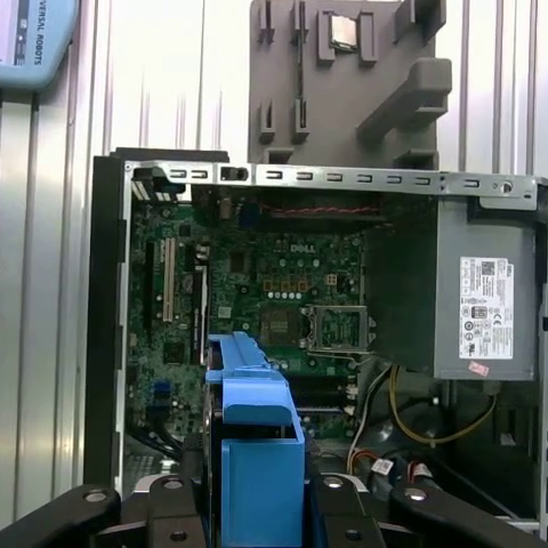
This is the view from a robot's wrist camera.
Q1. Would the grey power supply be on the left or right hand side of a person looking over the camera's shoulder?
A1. right

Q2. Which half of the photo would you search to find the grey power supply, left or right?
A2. right

